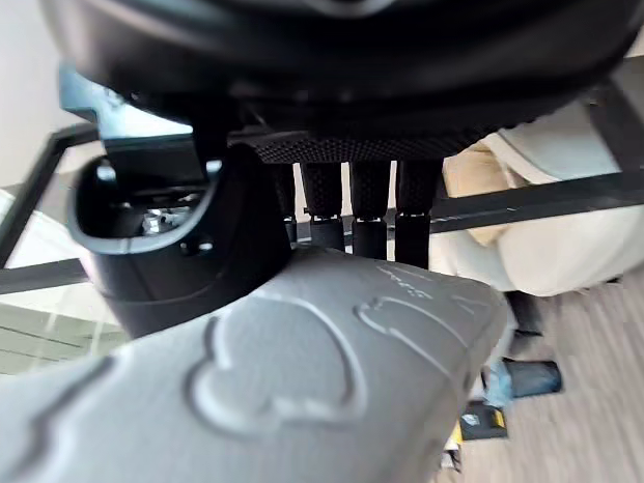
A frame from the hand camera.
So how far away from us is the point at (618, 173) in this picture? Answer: 9.4 in
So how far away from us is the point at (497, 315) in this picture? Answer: 3.2 in
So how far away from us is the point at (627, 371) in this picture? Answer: 38.3 in
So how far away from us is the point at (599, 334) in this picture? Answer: 43.2 in
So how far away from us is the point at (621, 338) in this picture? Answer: 39.0 in
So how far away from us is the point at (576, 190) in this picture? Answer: 9.4 in
